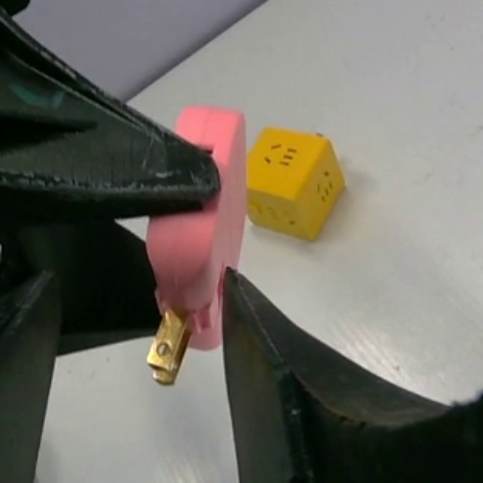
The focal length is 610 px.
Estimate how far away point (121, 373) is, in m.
0.48
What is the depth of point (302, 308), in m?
0.45
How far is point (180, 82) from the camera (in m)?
0.66
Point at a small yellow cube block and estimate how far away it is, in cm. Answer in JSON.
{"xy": [296, 181], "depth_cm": 44.0}
